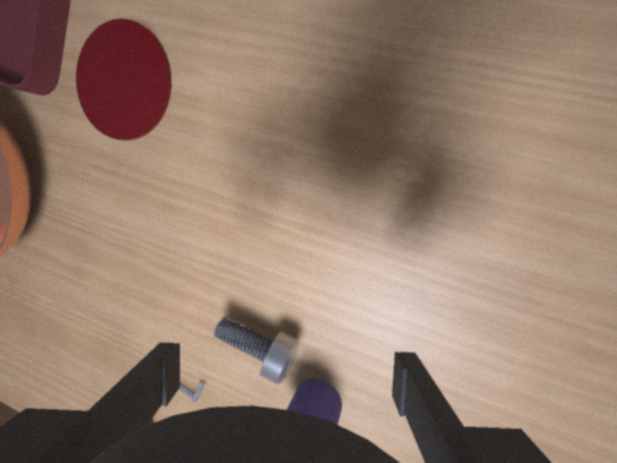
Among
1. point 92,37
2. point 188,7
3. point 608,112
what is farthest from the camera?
point 92,37

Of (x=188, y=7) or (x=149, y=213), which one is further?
(x=149, y=213)

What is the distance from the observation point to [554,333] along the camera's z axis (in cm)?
22.1

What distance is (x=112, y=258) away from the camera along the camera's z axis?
319 mm

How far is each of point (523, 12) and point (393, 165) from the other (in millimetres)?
118

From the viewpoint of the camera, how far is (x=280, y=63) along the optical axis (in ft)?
0.81

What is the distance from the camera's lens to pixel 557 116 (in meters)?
0.20

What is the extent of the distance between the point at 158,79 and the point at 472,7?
0.788ft

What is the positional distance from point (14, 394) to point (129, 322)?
0.21m

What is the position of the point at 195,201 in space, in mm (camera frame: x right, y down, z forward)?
(-99, -26, 284)

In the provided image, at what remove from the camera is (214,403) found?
30.9 cm

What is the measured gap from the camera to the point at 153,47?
270mm

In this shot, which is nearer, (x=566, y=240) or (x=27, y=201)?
(x=566, y=240)

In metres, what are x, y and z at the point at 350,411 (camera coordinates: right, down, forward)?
(0.035, 0.150, 0.271)

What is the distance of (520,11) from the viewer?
7.95 inches

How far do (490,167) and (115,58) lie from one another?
0.31 metres

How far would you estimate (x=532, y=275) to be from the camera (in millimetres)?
220
